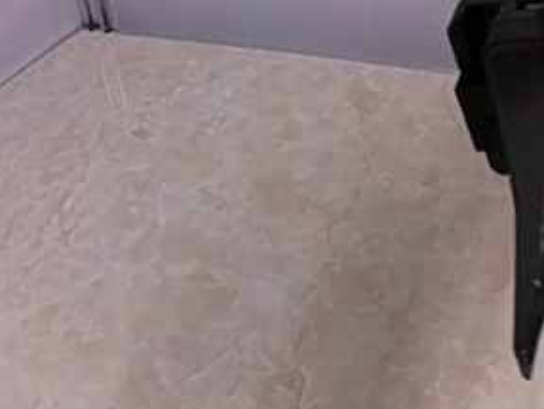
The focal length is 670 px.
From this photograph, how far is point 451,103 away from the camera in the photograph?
581mm

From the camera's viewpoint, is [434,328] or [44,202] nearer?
[434,328]

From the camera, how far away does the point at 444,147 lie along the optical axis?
53.3cm

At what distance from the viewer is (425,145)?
0.536m

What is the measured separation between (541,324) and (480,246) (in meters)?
0.320

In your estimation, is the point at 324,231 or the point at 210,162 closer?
the point at 324,231

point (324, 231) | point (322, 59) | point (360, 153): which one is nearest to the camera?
point (324, 231)

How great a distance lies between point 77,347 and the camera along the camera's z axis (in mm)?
417

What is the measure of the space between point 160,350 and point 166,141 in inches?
9.33

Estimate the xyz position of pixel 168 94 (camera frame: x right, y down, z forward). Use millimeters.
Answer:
(-104, -108, 661)

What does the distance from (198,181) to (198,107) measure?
0.120 meters

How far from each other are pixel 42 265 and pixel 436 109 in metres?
0.355

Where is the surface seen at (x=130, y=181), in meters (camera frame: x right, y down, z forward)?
(-0.118, -0.018, 0.551)

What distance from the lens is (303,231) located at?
476 mm

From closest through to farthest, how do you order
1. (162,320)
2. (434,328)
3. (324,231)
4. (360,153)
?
1. (434,328)
2. (162,320)
3. (324,231)
4. (360,153)

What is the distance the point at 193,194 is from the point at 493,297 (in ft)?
0.803

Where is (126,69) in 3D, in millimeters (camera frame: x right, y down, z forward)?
(-161, -145, 717)

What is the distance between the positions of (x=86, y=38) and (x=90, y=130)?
8.99 inches

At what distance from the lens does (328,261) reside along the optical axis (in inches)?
17.66

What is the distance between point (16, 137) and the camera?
633 mm

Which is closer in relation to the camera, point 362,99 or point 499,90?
point 499,90

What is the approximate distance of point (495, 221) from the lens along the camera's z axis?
45.4cm

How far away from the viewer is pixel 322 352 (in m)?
0.391
